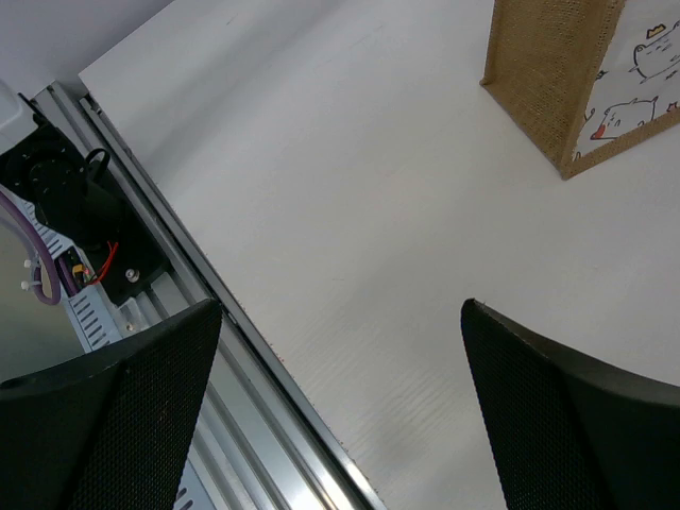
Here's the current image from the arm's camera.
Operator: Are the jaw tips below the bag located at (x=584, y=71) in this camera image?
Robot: yes
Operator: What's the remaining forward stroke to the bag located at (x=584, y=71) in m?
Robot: about 0.196 m
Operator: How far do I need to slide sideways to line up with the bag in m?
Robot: right by 0.166 m
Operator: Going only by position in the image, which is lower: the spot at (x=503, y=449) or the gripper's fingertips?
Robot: the spot at (x=503, y=449)
